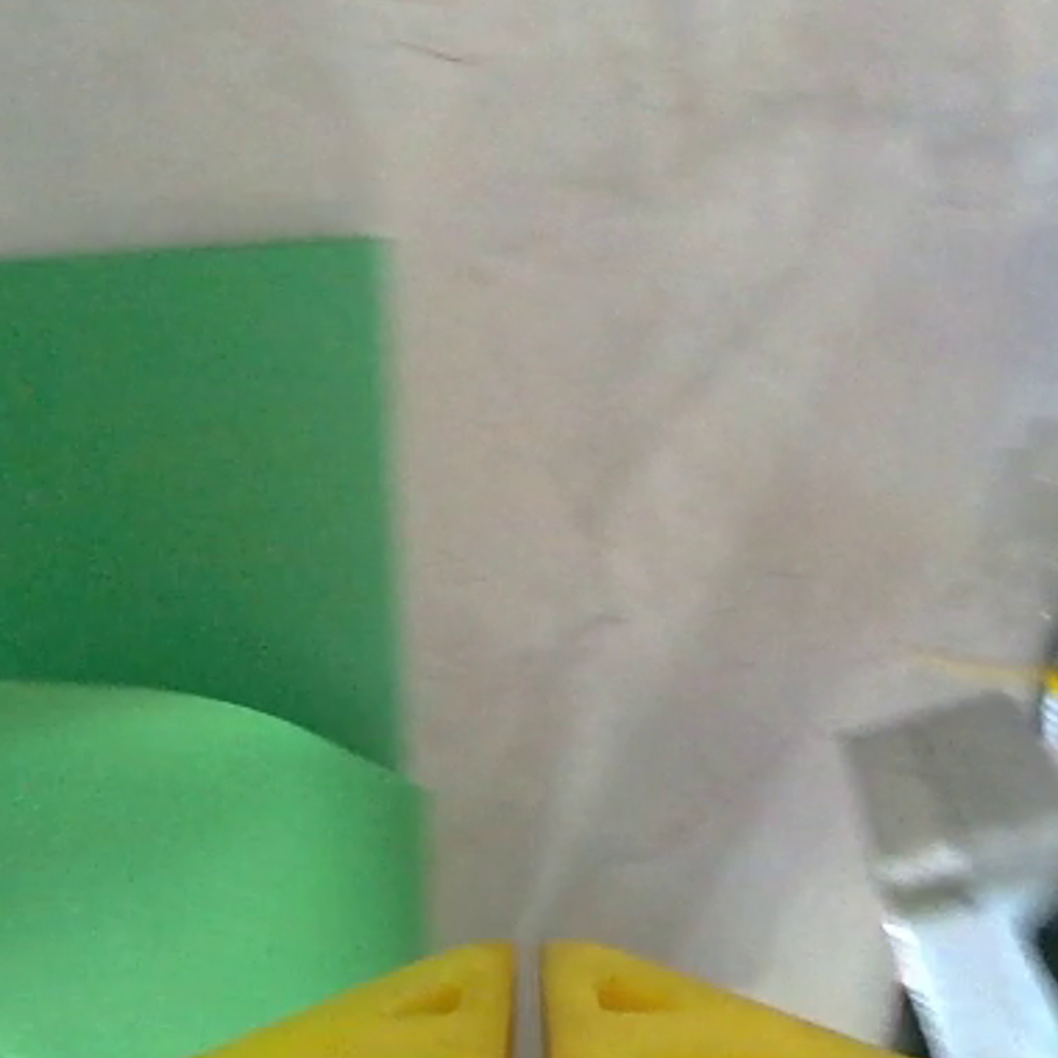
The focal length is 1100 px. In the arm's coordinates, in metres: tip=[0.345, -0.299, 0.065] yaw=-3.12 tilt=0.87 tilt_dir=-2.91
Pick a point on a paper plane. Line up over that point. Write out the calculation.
Paper plane: at (9, 530)
Going straight down, the gripper lands at: (229, 833)
Offset right in the image: about -0.018 m
Offset up in the image: about 0.037 m
Image right, in the arm's axes = (cos(yaw), sin(yaw)) = (cos(-3.12), sin(-3.12)) = (-1.000, -0.022)
Image up, in the arm's axes = (-sin(yaw), cos(yaw)) = (0.022, -1.000)
Move = offset right * image right + offset up * image up = -0.018 * (-1.000, -0.022) + 0.037 * (0.022, -1.000) = (0.019, -0.037) m
New position = tip + move = (0.345, -0.299) + (0.019, -0.037) = (0.364, -0.336) m
Distance to move = sqrt(0.019^2 + (-0.037)^2) = 0.042 m
Lined up already (within 0.02 m)? 0.042 >= 0.02, so no
